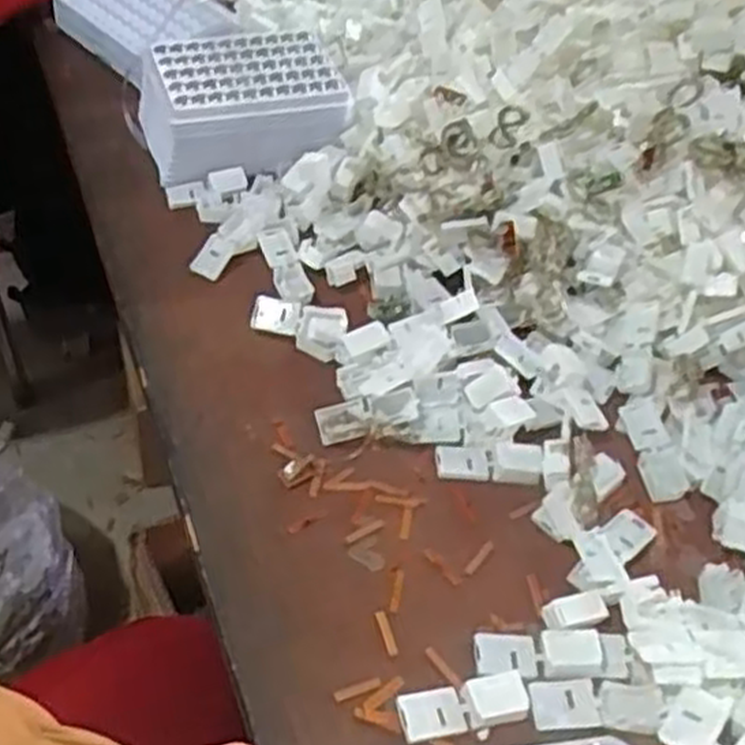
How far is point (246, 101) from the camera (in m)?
0.613
